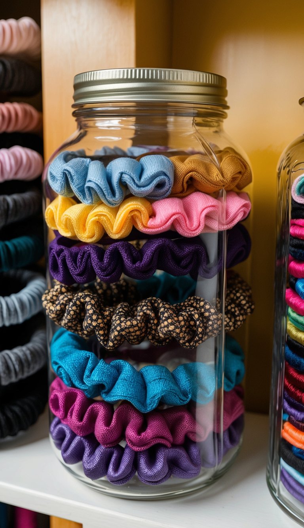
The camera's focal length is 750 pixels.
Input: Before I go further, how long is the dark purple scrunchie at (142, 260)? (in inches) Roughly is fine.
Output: Approximately 4 inches
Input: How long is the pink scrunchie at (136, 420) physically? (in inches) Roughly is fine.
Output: Approximately 4 inches
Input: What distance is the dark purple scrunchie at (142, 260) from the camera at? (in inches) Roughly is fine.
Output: Approximately 15 inches
